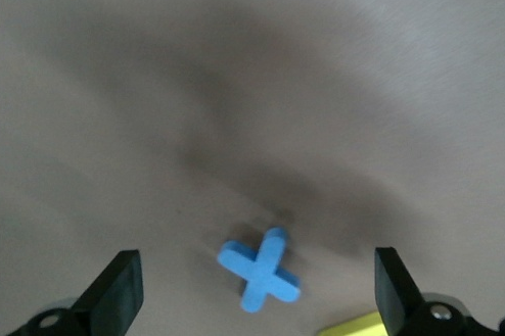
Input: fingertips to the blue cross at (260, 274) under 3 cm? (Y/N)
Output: Y
